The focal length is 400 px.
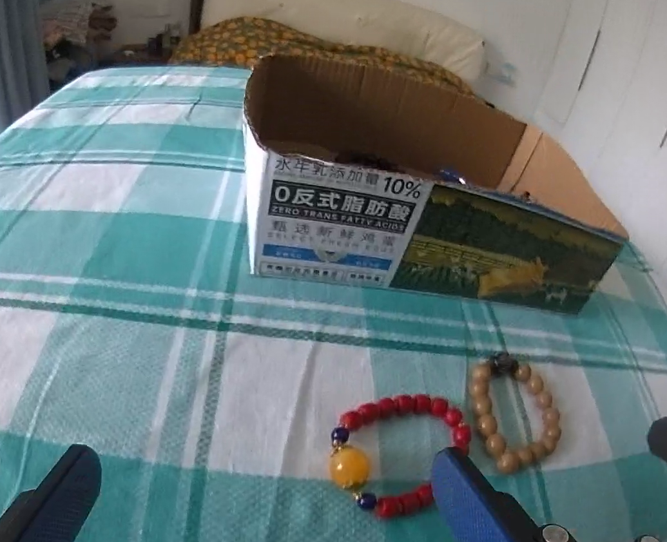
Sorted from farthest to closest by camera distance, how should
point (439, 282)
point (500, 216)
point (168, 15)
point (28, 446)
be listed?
point (168, 15), point (439, 282), point (500, 216), point (28, 446)

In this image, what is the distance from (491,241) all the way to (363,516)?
172 mm

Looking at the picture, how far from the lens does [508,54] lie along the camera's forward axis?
2.273 meters

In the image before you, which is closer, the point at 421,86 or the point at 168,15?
the point at 421,86

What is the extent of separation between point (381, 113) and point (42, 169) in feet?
1.053

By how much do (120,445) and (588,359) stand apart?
0.319 metres

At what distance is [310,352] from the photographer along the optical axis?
0.201m

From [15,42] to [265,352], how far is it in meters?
1.817

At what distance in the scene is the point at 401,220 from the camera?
218 millimetres

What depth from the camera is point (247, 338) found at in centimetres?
19.7

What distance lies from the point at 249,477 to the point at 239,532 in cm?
2.4

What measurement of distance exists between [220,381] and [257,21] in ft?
7.044

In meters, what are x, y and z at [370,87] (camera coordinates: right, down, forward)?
(0.041, -0.175, 0.352)

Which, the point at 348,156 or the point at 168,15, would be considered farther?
the point at 168,15

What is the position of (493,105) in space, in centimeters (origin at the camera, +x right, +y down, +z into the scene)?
(118.2, -121.2, 253.7)

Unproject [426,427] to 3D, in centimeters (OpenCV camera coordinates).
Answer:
(4.8, 7.5, 18.3)

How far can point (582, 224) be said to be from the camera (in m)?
0.231

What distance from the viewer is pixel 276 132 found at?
37.1 cm

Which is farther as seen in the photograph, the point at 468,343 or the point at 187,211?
the point at 187,211

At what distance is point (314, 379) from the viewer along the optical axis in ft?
0.617

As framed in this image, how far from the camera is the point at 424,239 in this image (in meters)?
0.229

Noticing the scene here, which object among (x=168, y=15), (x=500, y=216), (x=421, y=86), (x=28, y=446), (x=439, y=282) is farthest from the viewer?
(x=168, y=15)

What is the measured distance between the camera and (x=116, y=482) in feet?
0.405
